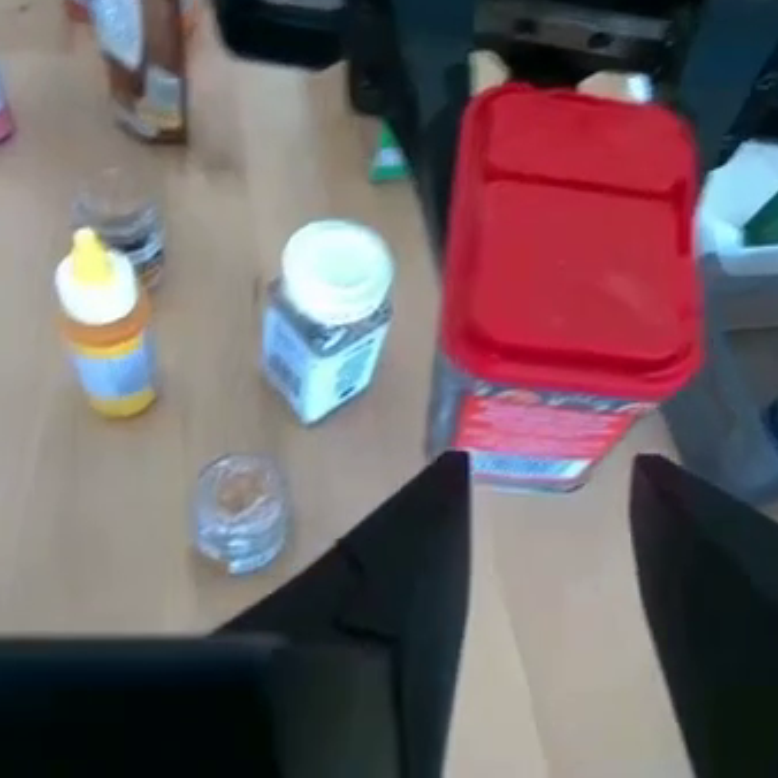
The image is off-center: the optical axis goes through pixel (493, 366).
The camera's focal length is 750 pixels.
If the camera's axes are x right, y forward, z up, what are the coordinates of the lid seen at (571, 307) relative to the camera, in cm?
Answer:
1.5, 13.2, 0.9
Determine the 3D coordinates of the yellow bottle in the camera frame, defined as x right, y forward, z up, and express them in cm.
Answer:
-14.8, 28.4, 2.4
